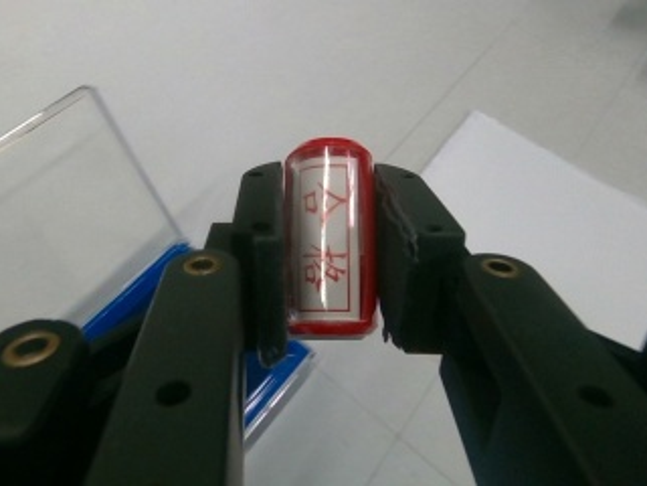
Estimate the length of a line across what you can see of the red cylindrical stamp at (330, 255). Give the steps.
Physical size ≈ 4.7 cm
Opposite edges: (330, 138), (330, 337)
Apparent size = 337 - 138 = 199 px
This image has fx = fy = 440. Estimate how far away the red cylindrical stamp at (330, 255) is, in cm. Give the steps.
Depth = focal length × physical size / apparent size = 440 × 4.7 / 199 = 10.4 cm
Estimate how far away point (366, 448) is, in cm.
19.5
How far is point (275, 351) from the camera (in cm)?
9.1
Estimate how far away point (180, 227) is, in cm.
23.7
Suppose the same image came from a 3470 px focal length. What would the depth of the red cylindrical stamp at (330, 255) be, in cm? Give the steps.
Depth = focal length × physical size / apparent size = 3470 × 4.7 / 199 = 82.0 cm
